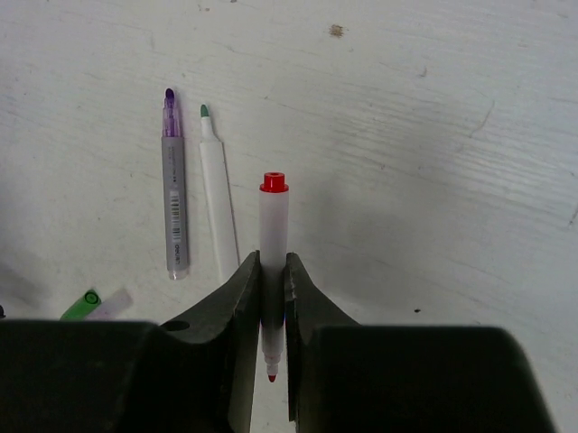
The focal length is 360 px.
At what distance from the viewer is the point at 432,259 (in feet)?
0.54

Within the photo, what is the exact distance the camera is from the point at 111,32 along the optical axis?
201mm

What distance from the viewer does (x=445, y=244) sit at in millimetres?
162

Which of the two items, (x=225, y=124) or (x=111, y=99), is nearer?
(x=225, y=124)

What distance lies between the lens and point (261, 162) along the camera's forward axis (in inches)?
7.26

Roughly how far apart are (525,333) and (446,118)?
10.2 cm

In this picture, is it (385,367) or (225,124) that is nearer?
(385,367)

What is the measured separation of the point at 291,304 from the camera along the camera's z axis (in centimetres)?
9.1

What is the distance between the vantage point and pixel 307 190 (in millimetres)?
179

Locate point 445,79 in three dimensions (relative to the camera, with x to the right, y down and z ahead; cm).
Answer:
(6.7, -6.1, 15.1)

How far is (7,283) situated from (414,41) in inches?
12.70

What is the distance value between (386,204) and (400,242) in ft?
0.06

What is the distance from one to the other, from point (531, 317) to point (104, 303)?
0.25 meters

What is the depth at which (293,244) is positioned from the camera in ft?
0.61

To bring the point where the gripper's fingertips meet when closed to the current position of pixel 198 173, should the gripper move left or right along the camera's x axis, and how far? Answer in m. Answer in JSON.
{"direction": "left", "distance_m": 0.045}

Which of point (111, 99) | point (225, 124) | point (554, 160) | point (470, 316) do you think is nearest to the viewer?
point (554, 160)

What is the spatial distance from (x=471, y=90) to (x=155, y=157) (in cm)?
16.6

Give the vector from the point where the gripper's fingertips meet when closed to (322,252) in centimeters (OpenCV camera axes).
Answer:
(2.3, -0.1, 3.2)

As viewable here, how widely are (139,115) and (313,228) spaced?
122 millimetres

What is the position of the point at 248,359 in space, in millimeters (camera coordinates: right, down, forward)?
(-11, 39, 99)

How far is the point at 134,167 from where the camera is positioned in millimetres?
212

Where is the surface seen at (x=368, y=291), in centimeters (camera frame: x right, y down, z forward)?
(4.0, 3.5, 17.7)

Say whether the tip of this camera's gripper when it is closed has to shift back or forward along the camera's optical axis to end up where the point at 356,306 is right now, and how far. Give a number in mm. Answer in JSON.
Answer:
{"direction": "forward", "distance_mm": 31}

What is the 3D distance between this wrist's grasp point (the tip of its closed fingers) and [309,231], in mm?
38

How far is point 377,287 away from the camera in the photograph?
6.91 inches

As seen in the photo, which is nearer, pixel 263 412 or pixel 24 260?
pixel 263 412

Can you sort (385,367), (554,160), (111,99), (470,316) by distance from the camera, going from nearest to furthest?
1. (385,367)
2. (554,160)
3. (470,316)
4. (111,99)
